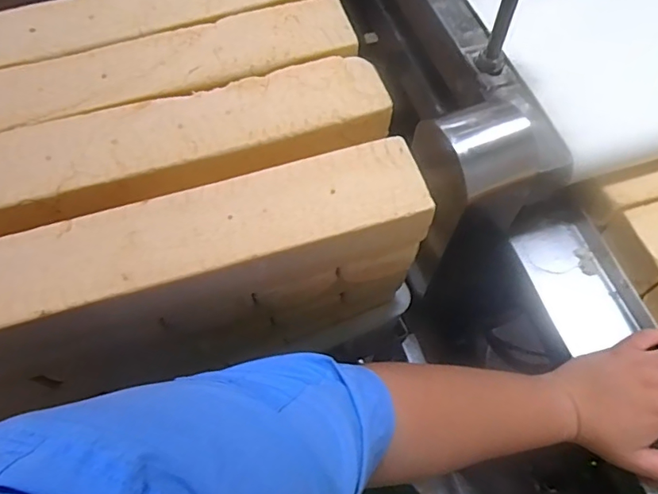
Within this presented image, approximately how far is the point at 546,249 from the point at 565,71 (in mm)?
240

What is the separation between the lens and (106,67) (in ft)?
1.488

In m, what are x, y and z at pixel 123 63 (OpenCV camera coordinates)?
(-0.188, -0.168, 0.457)

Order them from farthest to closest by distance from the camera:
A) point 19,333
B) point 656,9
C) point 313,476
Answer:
1. point 656,9
2. point 19,333
3. point 313,476

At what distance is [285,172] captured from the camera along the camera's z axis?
40.5 cm

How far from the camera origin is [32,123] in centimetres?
42.3

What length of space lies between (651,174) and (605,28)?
23.9 cm

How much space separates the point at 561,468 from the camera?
1025 mm

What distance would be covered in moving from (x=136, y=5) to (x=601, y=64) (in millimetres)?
558

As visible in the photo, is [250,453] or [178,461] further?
[250,453]

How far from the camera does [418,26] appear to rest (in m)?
0.680

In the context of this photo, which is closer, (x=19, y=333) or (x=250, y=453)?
(x=250, y=453)

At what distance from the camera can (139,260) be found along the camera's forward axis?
0.363 m

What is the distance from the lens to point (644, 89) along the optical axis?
624 millimetres

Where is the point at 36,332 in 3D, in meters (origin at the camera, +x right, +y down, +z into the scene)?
(-0.208, 0.060, 0.357)

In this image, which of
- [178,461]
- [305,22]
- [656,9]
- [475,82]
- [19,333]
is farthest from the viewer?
[656,9]

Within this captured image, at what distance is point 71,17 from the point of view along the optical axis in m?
0.482

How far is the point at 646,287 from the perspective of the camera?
0.519 m

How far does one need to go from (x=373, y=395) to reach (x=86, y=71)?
0.374 meters

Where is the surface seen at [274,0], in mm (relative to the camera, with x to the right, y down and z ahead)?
(-54, -240, 491)

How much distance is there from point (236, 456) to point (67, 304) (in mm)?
177

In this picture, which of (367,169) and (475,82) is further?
(475,82)

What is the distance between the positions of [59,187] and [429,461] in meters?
0.355
